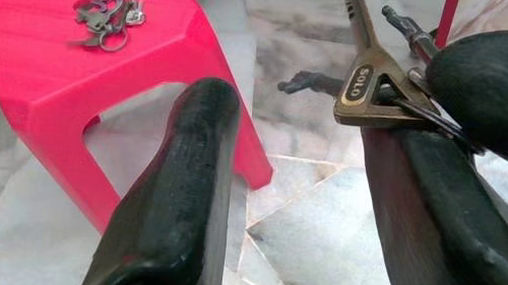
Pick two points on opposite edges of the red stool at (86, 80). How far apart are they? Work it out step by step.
Physical size ≈ 27.3 cm
Edge pixels: (17, 131), (196, 3)
Apparent size = √((196 - 17)² + (131 - 3)²) = 220 px
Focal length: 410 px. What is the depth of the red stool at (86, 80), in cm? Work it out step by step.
Depth = focal length × physical size / apparent size = 410 × 27.3 / 220 = 50.9 cm
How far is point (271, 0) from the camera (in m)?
1.206
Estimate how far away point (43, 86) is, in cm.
48.6
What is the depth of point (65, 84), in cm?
48.5
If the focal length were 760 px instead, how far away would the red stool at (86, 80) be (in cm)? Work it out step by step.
Depth = focal length × physical size / apparent size = 760 × 27.3 / 220 = 94.3 cm
